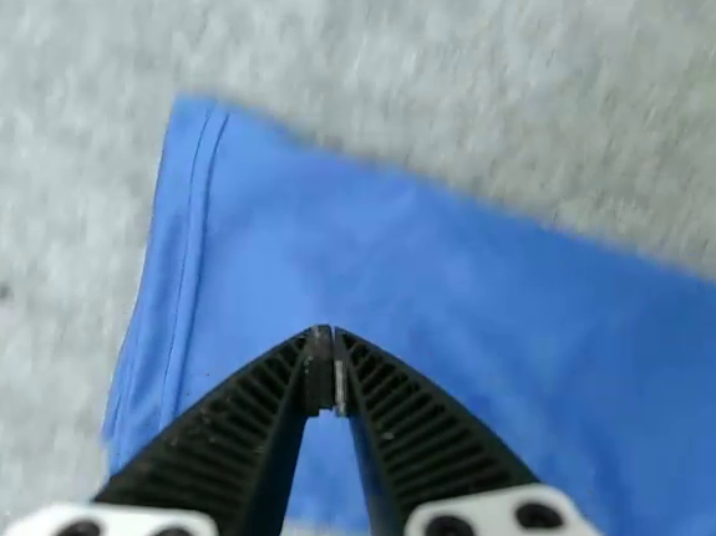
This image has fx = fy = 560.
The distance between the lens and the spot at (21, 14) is 19 cm.
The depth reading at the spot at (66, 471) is 24 cm.
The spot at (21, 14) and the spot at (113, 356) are 13 cm apart.
